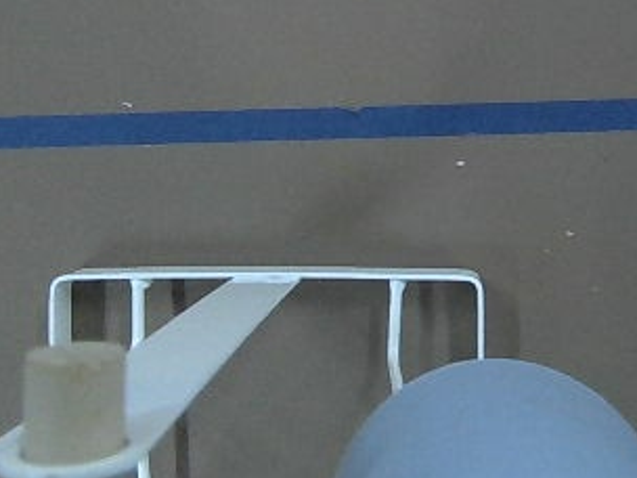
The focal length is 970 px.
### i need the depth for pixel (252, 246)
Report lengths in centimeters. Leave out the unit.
31.8

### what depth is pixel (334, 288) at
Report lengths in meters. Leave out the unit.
0.315

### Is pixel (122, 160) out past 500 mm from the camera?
No.

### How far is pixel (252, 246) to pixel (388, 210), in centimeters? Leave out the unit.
4.5

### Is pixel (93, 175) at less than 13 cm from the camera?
No.

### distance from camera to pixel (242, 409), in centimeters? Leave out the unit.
32.3

